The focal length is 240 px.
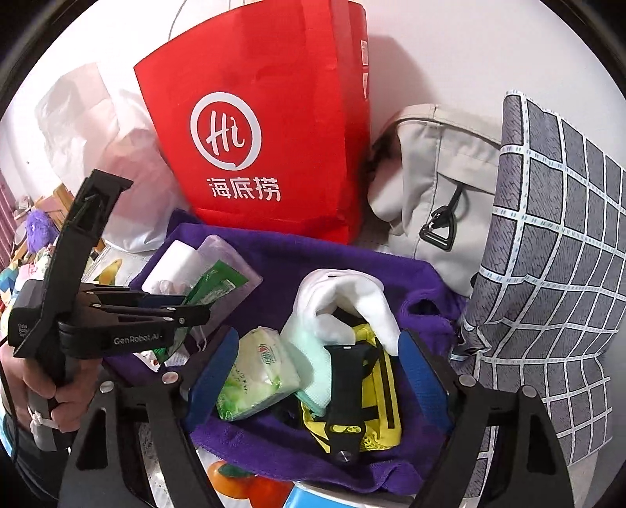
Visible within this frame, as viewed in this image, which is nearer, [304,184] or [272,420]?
[272,420]

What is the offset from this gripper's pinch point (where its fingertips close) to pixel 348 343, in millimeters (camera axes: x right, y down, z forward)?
(20, 17, 31)

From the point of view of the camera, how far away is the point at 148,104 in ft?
0.574

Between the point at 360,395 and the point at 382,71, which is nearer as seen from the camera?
the point at 360,395

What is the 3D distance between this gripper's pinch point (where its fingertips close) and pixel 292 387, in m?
0.062

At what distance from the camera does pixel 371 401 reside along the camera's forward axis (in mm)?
152

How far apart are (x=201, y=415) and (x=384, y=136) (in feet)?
0.888

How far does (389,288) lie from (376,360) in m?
0.078

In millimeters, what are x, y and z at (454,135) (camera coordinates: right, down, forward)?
(108, -104, 149)

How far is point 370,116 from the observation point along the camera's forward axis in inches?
9.72

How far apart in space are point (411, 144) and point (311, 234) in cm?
13.8

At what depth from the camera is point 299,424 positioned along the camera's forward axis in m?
0.161

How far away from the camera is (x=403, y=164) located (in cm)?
18.9

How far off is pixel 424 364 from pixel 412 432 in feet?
0.322

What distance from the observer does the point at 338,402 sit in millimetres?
142

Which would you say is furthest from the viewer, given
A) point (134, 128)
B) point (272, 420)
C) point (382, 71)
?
point (134, 128)

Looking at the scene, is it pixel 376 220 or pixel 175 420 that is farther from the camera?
pixel 376 220

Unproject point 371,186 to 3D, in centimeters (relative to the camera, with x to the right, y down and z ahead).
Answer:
(5.5, -8.3, 23.9)

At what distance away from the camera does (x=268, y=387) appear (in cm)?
15.3

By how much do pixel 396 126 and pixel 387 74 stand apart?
95mm

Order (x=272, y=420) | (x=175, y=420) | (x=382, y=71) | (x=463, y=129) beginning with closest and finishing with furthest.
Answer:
(x=175, y=420) → (x=463, y=129) → (x=272, y=420) → (x=382, y=71)

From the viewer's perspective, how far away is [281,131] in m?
0.176

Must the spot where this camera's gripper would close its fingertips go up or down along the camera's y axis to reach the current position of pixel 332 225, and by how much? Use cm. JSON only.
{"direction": "up", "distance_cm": 7.8}

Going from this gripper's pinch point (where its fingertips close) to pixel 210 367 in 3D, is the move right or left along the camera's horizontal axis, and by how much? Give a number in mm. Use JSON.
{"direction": "left", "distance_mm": 41}

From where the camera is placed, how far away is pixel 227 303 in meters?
0.239

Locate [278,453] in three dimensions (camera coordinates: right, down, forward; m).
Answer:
(-0.028, 0.133, 0.130)

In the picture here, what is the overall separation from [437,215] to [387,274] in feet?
0.249
